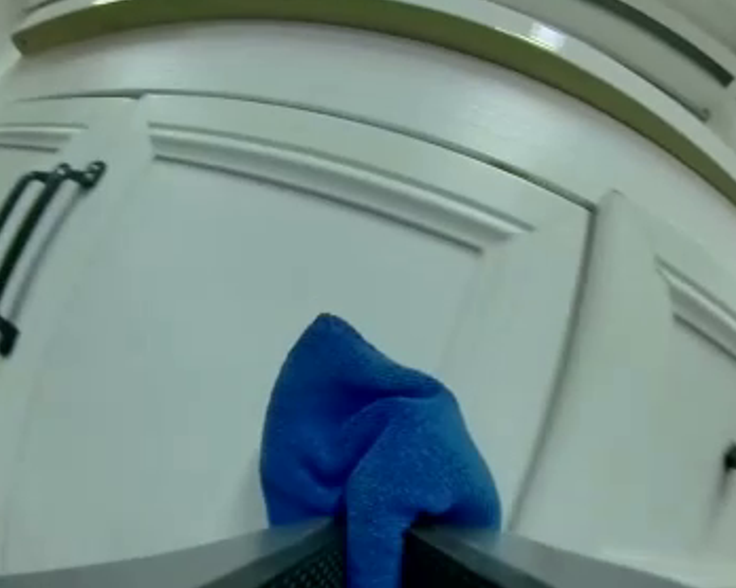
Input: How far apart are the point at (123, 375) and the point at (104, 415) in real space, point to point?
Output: around 0.9 inches
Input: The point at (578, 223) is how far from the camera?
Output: around 6.0 inches
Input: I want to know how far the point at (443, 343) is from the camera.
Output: around 5.2 inches
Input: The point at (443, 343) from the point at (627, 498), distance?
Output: around 4.7 inches
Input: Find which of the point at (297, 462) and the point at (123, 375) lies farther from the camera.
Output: the point at (123, 375)
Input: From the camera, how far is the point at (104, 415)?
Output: around 4.7 inches
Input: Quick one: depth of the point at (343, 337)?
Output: around 4.4 inches
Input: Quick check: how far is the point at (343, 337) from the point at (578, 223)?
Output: around 5.4 inches
